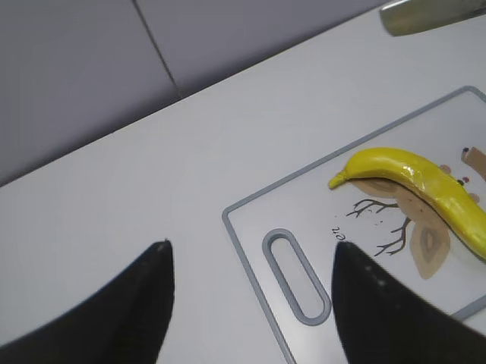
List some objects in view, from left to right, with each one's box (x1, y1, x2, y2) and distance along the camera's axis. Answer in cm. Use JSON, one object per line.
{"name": "white cutting board", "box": [223, 87, 486, 364], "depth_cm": 38.8}
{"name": "yellow banana", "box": [329, 148, 486, 260], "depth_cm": 38.5}

